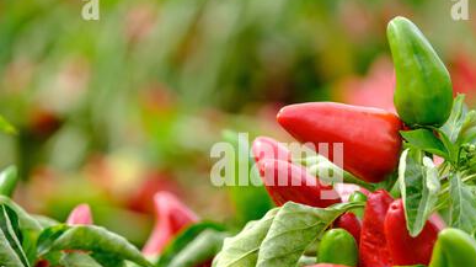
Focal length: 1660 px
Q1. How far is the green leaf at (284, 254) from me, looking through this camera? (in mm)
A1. It's 884 mm away.

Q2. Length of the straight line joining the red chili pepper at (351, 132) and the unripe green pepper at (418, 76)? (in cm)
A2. The distance is about 5.1 cm.

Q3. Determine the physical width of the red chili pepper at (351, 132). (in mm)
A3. It measures about 34 mm.

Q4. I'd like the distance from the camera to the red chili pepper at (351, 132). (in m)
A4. Approximately 0.921 m.

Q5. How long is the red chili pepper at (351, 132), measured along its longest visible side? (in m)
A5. I'd put the red chili pepper at (351, 132) at 0.070 m.

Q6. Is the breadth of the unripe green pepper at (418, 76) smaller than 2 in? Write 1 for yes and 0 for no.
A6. 1

